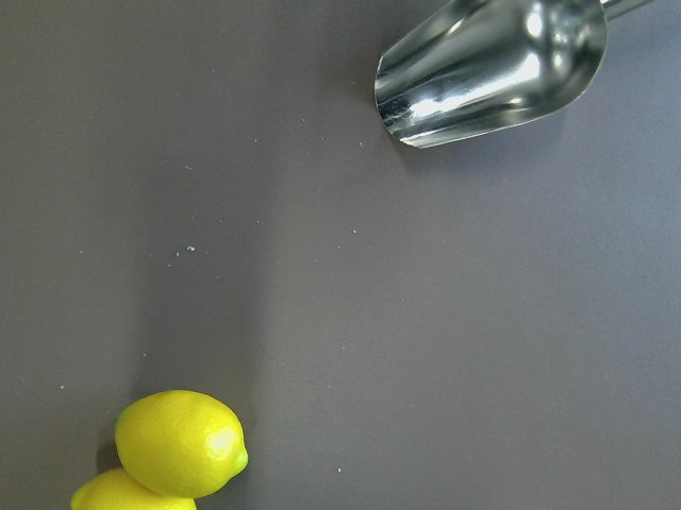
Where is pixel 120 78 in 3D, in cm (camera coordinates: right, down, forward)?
(-15.6, -12.4, 34.7)

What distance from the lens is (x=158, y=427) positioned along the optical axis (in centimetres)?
31.6

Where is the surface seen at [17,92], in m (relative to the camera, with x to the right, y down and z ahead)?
(-0.230, -0.114, 0.347)

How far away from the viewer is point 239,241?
1.170ft

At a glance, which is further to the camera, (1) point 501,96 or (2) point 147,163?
(2) point 147,163

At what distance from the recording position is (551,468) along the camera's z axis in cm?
37.1

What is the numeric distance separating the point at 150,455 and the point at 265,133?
0.749 feet

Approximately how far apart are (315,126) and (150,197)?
12.9 centimetres

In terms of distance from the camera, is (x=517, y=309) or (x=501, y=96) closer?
(x=501, y=96)

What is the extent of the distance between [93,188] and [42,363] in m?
0.135

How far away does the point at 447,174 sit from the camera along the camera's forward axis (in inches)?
13.96

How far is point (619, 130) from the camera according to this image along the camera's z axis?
0.353m

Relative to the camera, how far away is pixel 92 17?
344 mm

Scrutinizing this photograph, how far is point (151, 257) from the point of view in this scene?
0.357 meters

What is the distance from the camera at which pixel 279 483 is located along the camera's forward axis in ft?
1.213

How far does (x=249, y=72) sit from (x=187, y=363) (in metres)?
0.216

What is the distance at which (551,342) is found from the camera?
36.4 centimetres

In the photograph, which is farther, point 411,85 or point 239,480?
point 239,480

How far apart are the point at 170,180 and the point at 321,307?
142 mm

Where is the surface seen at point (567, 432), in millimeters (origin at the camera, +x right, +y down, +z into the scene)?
(170, 135, 369)

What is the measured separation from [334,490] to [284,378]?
94 mm
